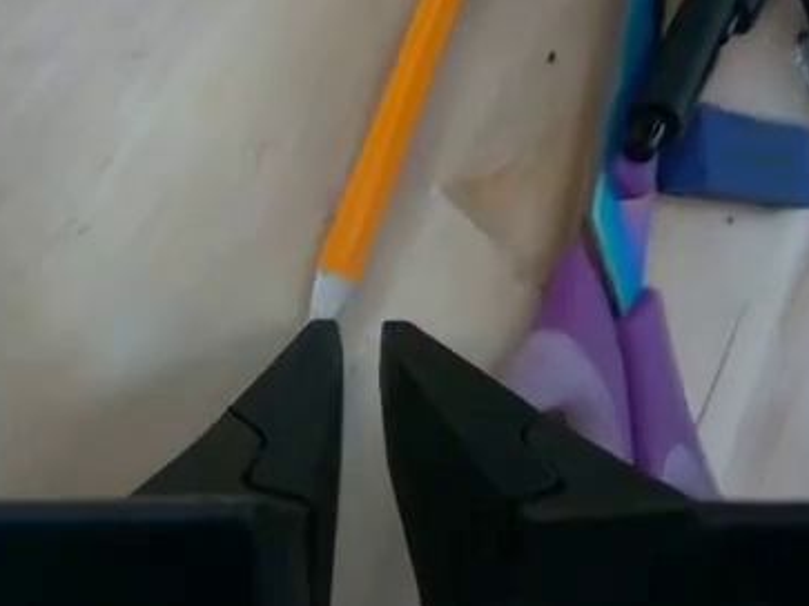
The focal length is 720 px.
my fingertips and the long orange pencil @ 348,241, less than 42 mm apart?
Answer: yes
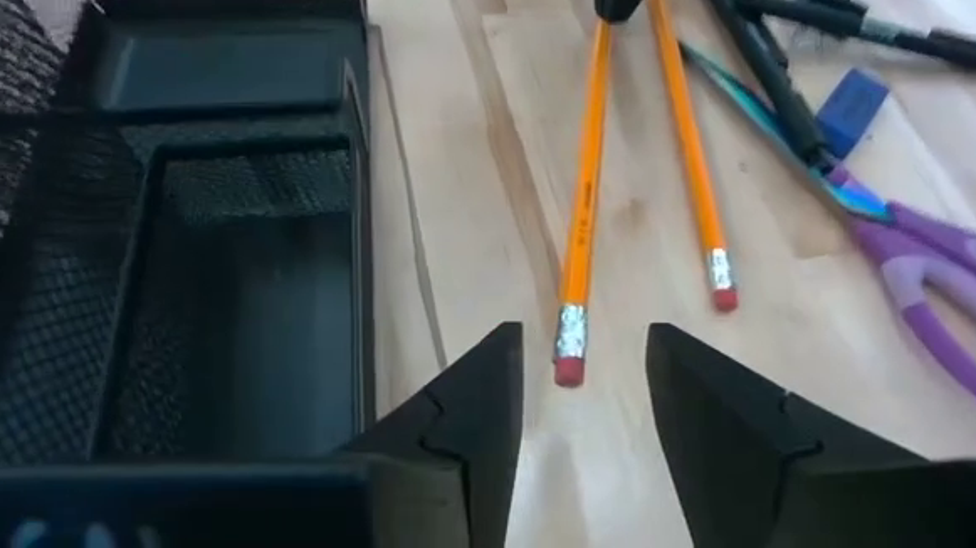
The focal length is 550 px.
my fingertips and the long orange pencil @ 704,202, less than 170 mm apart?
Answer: yes
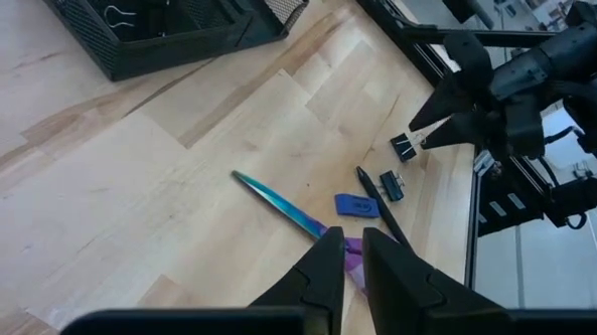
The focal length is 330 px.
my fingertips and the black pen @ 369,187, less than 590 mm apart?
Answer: yes
